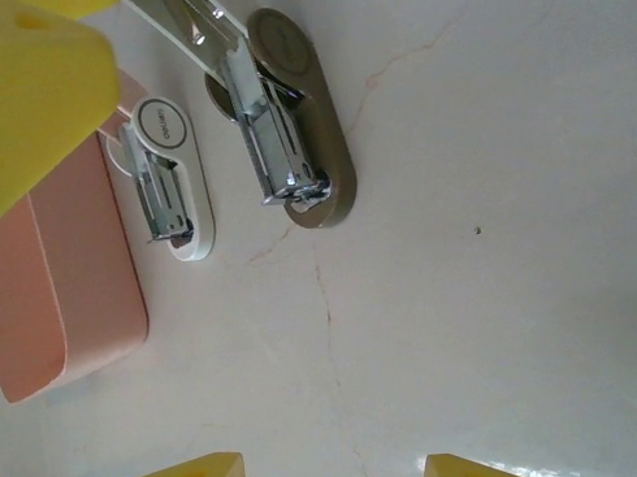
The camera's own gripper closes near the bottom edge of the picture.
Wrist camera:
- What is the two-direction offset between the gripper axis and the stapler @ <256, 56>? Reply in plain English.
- The sideways and vertical offset from the gripper's axis to the stapler @ <256, 56> is 0.023 m left and 0.067 m up.
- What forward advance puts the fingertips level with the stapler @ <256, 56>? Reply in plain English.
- Moving straight along its axis, the tool tip reaches the level of the stapler @ <256, 56> after 0.094 m.
